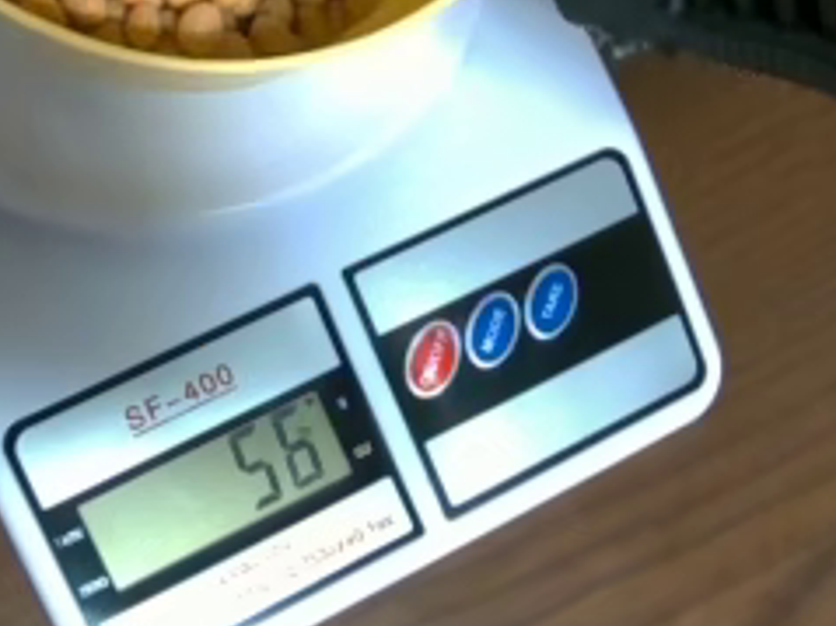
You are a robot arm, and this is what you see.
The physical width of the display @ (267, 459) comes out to 1.8 centimeters.
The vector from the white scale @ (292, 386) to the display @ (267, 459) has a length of 1.5 centimeters.
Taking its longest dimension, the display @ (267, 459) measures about 5.1 centimeters.
